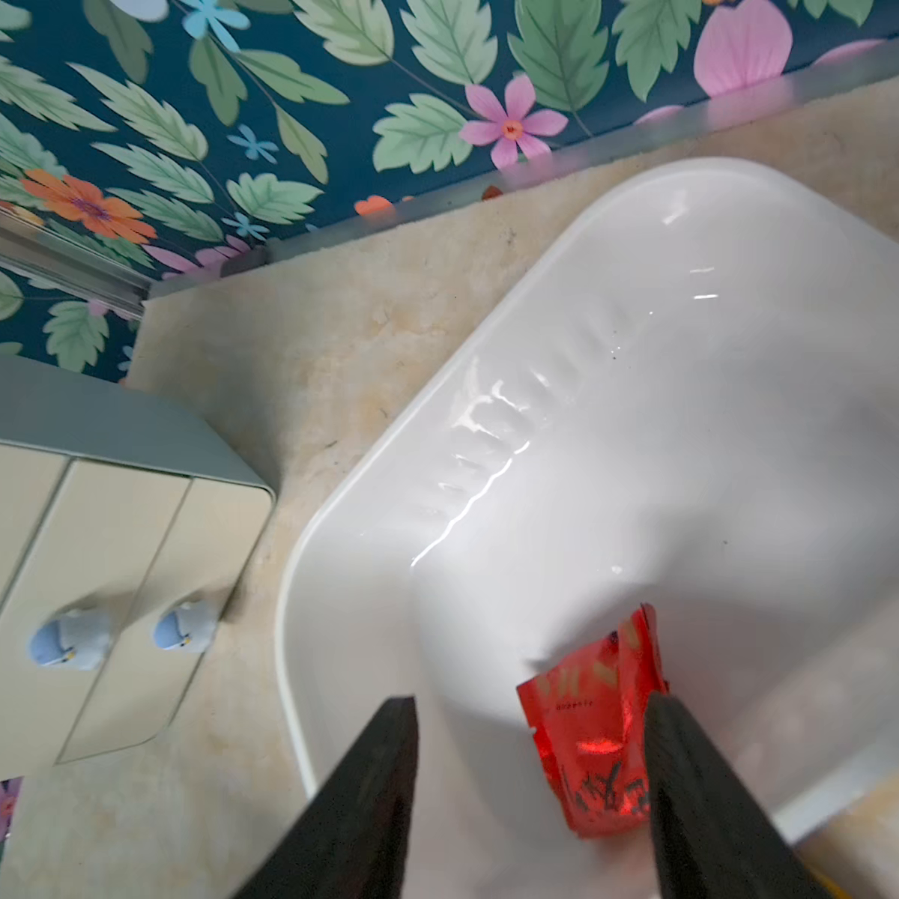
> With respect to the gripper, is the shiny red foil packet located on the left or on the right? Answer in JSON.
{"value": "right"}
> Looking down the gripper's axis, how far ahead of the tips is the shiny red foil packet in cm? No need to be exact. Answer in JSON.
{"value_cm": 5}
